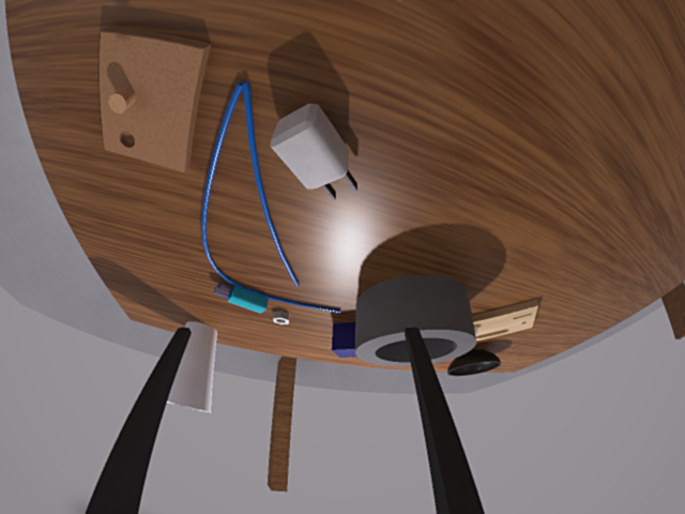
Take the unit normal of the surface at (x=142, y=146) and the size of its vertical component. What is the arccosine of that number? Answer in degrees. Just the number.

0

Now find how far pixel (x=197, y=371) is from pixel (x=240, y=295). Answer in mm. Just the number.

147

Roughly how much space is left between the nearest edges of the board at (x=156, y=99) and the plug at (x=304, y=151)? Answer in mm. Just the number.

41

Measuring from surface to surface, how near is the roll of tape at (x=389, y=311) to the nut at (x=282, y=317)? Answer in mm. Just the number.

72

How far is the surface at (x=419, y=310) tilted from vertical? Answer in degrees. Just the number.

0

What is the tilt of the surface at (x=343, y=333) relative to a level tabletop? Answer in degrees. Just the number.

90

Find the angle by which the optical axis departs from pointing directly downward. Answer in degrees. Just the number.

55

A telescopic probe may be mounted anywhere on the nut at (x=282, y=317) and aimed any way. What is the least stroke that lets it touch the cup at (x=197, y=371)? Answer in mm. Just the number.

116

